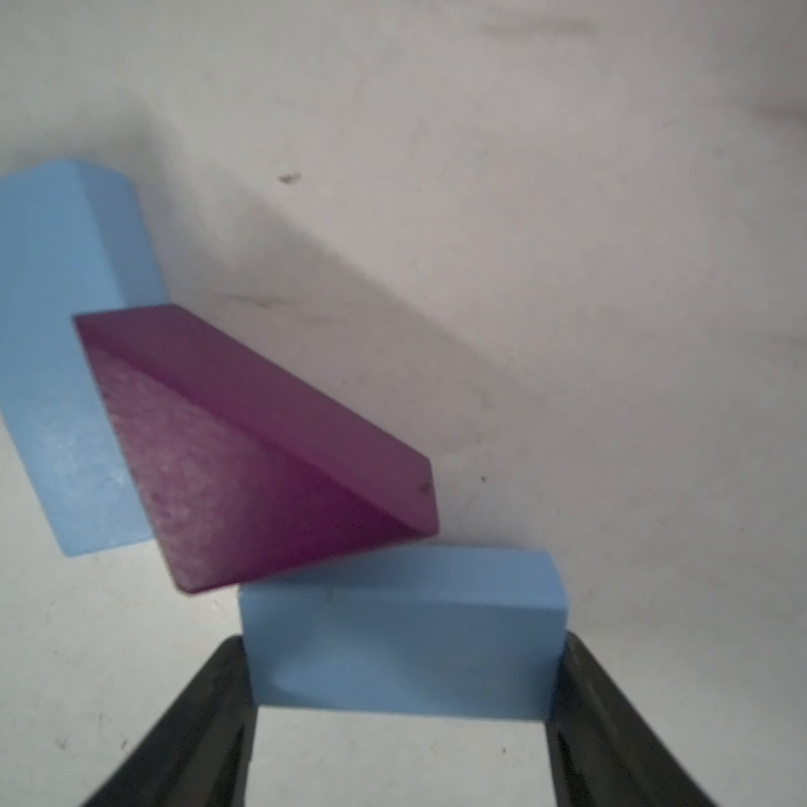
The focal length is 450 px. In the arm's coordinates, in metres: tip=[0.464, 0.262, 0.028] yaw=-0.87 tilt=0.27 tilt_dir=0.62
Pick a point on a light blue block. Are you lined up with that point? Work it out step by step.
Light blue block: pixel (404, 630)
Going straight down, the gripper lands at: (406, 661)
Offset right in the image: about 0.000 m
Offset up in the image: about 0.013 m
Image right, in the arm's axes = (cos(yaw), sin(yaw)) = (cos(-0.87), sin(-0.87)) = (0.645, -0.764)
Image up, in the arm's axes = (-sin(yaw), cos(yaw)) = (0.764, 0.645)
Move = offset right * image right + offset up * image up = 0.000 * (0.645, -0.764) + 0.013 * (0.764, 0.645) = (0.010, 0.008) m
Target = tip + move = (0.464, 0.262) + (0.010, 0.008) = (0.474, 0.270) m
Distance to move = sqrt(0.010^2 + 0.008^2) = 0.013 m
Lined up (within 0.02 m)? 0.013 < 0.02, so yes
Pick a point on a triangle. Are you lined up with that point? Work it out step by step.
Triangle: pixel (253, 455)
Going straight down, the gripper lands at: (406, 661)
Offset right in the image: about -0.023 m
Offset up in the image: about 0.049 m
Image right, in the arm's axes = (cos(yaw), sin(yaw)) = (cos(-0.87), sin(-0.87)) = (0.645, -0.764)
Image up, in the arm's axes = (-sin(yaw), cos(yaw)) = (0.764, 0.645)
Move = offset right * image right + offset up * image up = -0.023 * (0.645, -0.764) + 0.049 * (0.764, 0.645) = (0.023, 0.049) m
Target = tip + move = (0.464, 0.262) + (0.023, 0.049) = (0.487, 0.311) m
Distance to move = sqrt(0.023^2 + 0.049^2) = 0.054 m
Lined up (within 0.02 m)? 0.054 >= 0.02, so no
